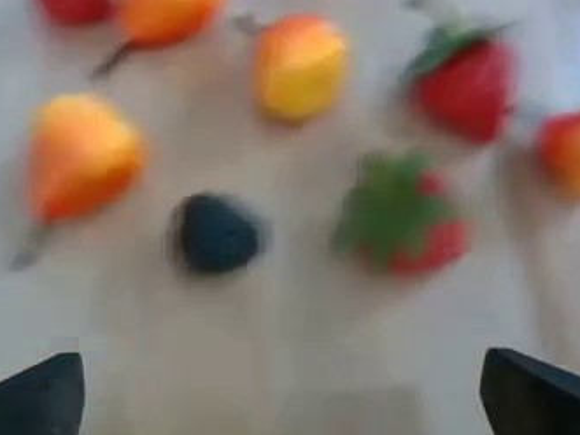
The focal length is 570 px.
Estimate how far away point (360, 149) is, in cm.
18.9
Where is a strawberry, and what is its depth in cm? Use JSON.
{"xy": [405, 227], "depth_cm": 15.5}
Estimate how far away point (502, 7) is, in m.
0.216
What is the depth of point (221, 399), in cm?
16.0
